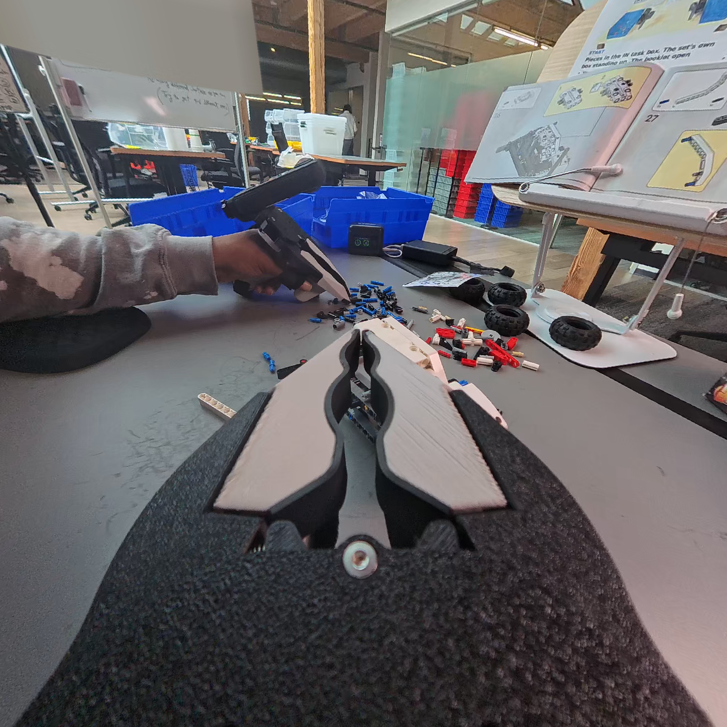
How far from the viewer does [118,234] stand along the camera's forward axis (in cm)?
33.6

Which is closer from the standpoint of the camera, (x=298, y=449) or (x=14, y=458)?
(x=298, y=449)

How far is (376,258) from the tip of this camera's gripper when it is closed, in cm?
55.7

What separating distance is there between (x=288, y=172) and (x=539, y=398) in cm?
36.6

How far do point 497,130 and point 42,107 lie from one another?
4697 mm

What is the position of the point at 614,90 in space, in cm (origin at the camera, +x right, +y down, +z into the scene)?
(27.4, -29.8, 33.3)

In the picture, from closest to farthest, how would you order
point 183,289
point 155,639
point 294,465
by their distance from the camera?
point 155,639, point 294,465, point 183,289

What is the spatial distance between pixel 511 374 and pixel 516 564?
0.31 meters

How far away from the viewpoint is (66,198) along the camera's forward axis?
391.0 cm

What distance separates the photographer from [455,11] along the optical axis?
4015 mm

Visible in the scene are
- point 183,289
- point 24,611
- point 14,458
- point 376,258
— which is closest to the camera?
point 24,611

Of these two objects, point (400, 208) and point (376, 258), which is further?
point (400, 208)

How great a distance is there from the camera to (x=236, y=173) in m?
3.79

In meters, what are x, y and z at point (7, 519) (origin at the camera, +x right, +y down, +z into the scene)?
(-0.214, 0.093, 0.183)

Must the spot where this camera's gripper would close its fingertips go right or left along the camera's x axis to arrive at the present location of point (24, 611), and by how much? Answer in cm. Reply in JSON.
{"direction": "left", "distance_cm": 16.6}

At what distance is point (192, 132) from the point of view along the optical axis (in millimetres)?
2333

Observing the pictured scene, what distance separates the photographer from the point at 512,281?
592 millimetres

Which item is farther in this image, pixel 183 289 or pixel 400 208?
pixel 400 208

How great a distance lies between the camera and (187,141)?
235.0cm

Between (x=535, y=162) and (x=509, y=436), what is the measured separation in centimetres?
45.5

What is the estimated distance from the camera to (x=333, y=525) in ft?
0.62

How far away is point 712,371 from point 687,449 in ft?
0.61

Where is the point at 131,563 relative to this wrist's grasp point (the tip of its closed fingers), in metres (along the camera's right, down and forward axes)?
(-0.042, 0.050, -0.098)

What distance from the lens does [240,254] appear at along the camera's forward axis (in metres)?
0.39

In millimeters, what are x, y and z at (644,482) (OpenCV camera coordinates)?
(213, 90, 231)

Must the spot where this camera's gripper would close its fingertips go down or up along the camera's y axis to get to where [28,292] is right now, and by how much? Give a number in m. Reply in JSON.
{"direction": "up", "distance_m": 0.054}

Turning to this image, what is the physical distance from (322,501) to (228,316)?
0.39 m
